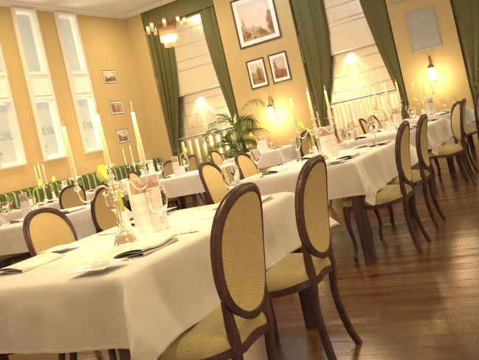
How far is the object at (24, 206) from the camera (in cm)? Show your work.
Edges: (20, 193), (25, 217)
Real span ~ 24.2 cm
Span in the image = sqrt((25 - 20)**2 + (217 - 193)**2) = 25 px
Focal length ~ 650 px
Depth = focal length * real span / span in the image = 650 * 24.2 / 25 = 629.2 cm
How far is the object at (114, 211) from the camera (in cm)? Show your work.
Edges: (107, 188), (118, 230)
Real span ~ 24.1 cm
Span in the image = sqrt((118 - 107)**2 + (230 - 188)**2) = 43 px
Depth = focal length * real span / span in the image = 650 * 24.1 / 43 = 364.3 cm
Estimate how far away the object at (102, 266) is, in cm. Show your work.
Edges: (75, 269), (128, 261)
Real span ~ 19.4 cm
Span in the image = sqrt((128 - 75)**2 + (269 - 261)**2) = 54 px
Depth = focal length * real span / span in the image = 650 * 19.4 / 54 = 233.5 cm
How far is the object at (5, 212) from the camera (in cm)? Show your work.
Edges: (4, 202), (8, 223)
Real span ~ 22.1 cm
Span in the image = sqrt((8 - 4)**2 + (223 - 202)**2) = 21 px
Depth = focal length * real span / span in the image = 650 * 22.1 / 21 = 684.0 cm
